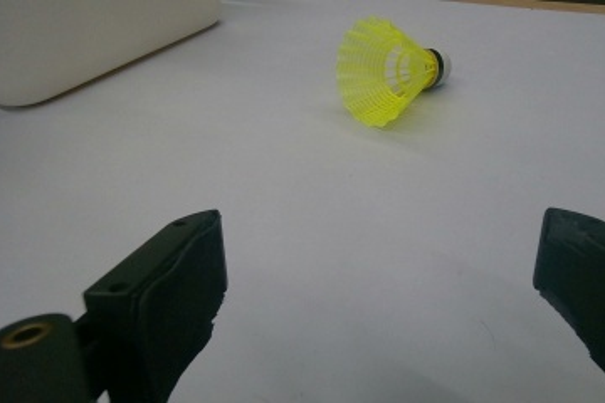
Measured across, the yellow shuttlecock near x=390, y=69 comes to 0.06 meters.
